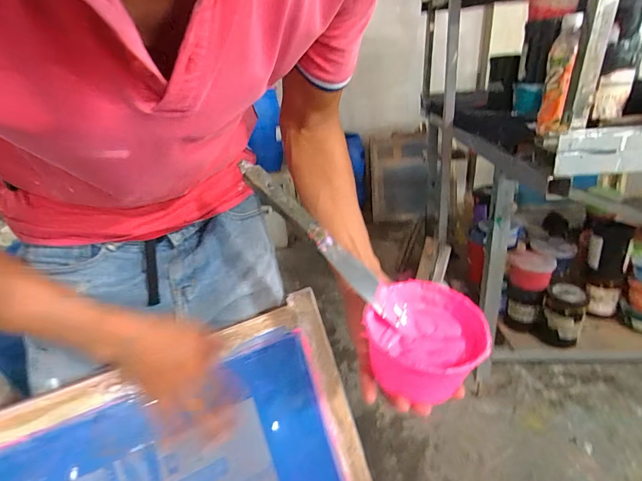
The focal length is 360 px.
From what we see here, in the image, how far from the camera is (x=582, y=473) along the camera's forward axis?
0.88 m

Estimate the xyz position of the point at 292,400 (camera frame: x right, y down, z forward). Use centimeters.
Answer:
(-4.1, 22.8, 51.6)

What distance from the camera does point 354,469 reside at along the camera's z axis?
53.9 centimetres

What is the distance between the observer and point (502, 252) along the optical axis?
2.853 ft

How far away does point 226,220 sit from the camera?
1.653 feet

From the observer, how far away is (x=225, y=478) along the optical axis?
0.47 meters

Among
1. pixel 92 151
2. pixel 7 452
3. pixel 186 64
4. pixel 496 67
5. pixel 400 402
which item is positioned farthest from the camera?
pixel 496 67

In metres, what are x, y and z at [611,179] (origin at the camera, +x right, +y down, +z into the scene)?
(1.471, -0.309, 1.833)

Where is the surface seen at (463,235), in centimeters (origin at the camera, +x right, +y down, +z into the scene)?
(59.0, -2.2, 149.7)

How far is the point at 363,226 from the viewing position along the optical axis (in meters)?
0.46

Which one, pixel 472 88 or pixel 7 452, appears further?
pixel 472 88

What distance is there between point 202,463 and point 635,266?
1.17 metres

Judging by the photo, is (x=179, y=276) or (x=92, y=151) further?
(x=179, y=276)

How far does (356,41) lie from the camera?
0.35m

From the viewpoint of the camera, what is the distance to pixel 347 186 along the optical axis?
463 millimetres

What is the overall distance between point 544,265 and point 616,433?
0.46m

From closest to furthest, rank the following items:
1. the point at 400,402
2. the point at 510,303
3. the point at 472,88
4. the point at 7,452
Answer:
the point at 400,402
the point at 7,452
the point at 510,303
the point at 472,88

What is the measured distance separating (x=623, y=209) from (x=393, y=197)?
3.618 ft

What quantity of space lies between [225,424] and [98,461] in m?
0.15

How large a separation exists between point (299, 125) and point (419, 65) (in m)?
1.74

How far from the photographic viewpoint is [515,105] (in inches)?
35.73

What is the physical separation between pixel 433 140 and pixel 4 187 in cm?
134.8
